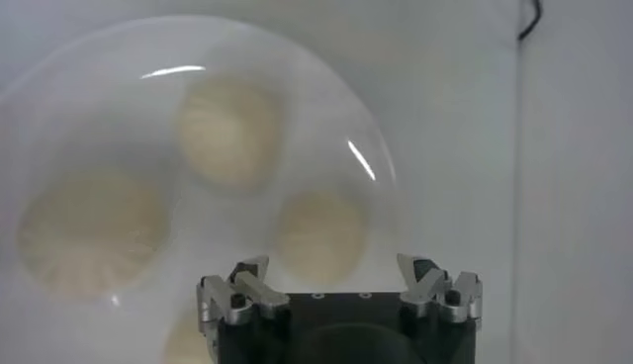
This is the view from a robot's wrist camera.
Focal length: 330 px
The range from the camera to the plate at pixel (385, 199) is 12.4in.
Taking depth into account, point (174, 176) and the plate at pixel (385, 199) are 7.4in apart.
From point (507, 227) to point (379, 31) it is 10.9in.
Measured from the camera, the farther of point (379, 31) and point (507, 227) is point (507, 227).
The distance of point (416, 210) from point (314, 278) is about 5.2in.
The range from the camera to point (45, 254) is 8.2in.
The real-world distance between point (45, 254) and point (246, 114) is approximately 6.6in.
